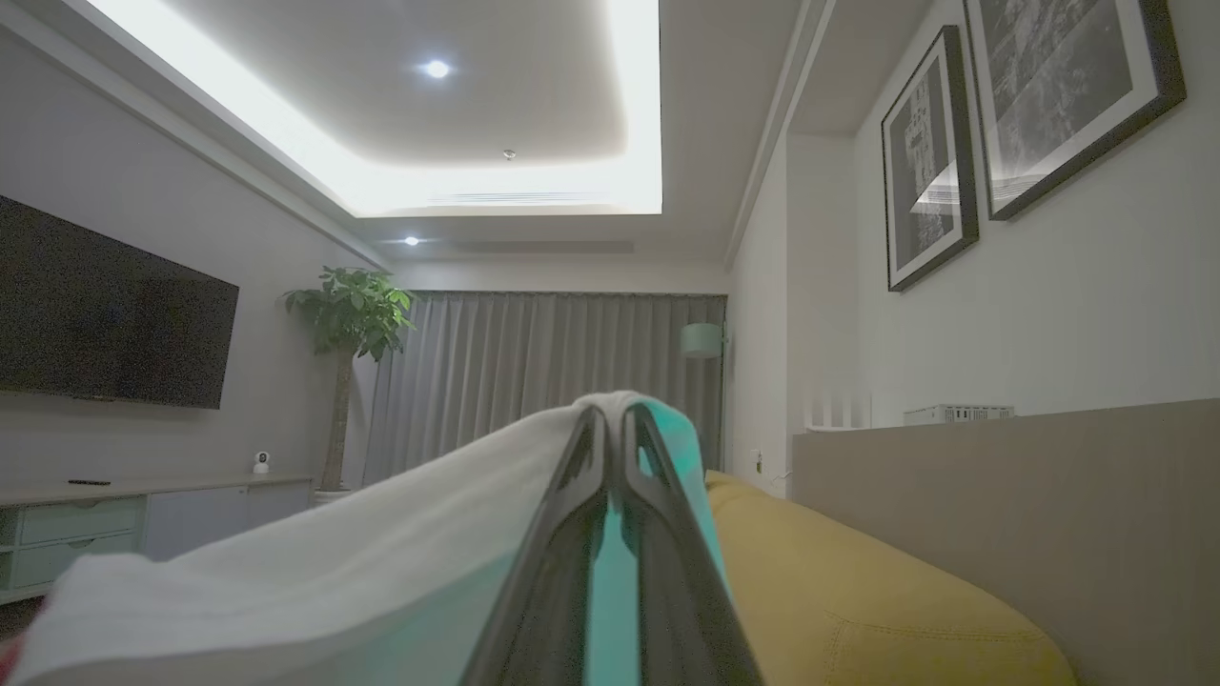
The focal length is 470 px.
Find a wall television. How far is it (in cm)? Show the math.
Pixel: (106, 314)
Endpoints: (106, 401), (120, 241)
Size in the image = √((120 - 106)² + (401 - 241)²) = 161 px
Physical size ≈ 74.8 cm
Distance = focal length × physical size / size in the image = 470 × 74.8 / 161 = 218.4 cm
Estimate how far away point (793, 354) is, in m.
1.85
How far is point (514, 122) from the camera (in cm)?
262.1
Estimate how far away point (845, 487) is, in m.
1.22
